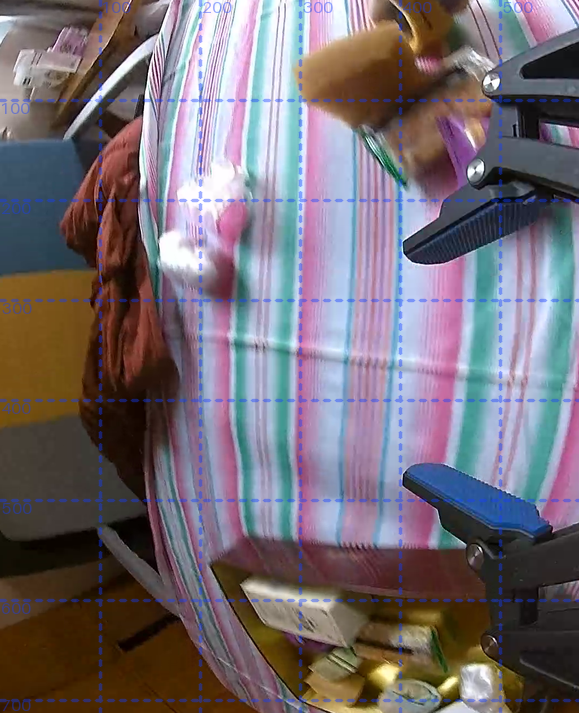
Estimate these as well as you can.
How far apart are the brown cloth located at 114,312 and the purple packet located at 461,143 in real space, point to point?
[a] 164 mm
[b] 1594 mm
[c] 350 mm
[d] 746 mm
c
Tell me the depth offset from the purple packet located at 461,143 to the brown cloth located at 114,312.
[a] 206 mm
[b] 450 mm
a
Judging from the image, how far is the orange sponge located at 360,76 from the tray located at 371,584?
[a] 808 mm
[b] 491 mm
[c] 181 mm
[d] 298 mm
d
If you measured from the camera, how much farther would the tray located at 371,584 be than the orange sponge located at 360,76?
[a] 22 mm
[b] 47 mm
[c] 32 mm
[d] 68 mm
c
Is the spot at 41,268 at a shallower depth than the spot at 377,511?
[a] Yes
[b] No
b
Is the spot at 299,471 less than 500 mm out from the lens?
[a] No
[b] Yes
b
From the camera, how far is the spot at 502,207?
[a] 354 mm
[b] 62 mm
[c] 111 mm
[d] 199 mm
b
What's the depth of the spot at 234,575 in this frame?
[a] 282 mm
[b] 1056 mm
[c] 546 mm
a
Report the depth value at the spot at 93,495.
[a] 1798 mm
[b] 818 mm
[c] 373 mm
b
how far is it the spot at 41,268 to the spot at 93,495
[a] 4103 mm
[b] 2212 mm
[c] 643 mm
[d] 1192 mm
c
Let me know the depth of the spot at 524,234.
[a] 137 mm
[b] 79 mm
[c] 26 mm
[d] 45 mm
a
